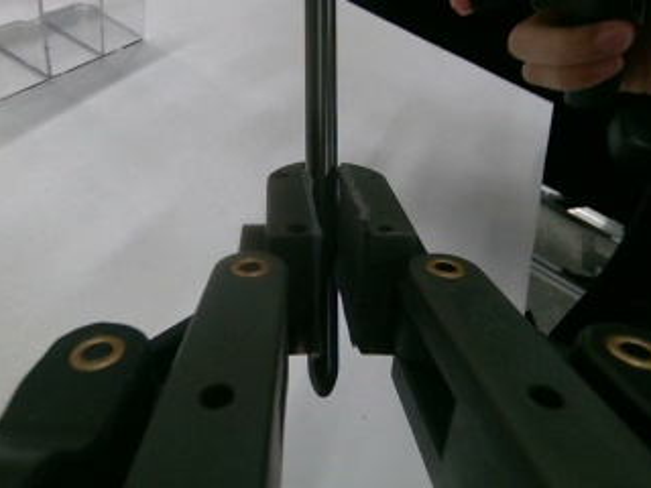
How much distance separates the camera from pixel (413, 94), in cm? 38.9 cm
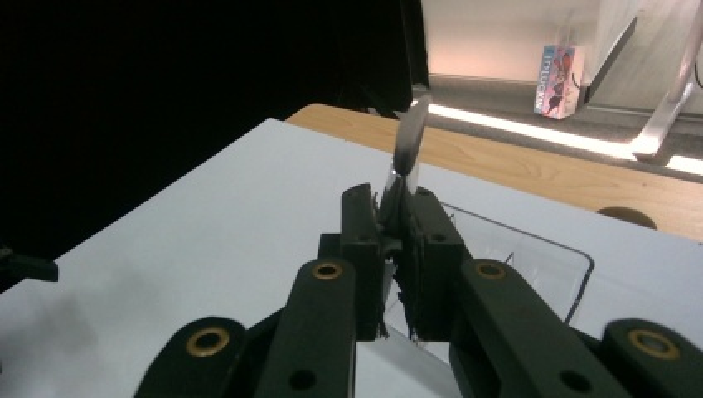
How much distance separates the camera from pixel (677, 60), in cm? 160.2 cm
